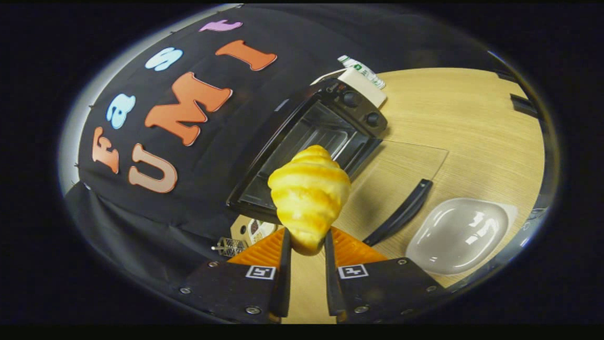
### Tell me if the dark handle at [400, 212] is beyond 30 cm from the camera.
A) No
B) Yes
A

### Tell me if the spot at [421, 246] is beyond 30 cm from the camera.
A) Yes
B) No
B

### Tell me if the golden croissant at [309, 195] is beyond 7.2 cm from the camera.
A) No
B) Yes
B

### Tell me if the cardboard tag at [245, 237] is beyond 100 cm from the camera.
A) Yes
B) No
B

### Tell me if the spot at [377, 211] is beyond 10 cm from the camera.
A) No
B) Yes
B

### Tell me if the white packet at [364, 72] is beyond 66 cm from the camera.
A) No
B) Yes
A

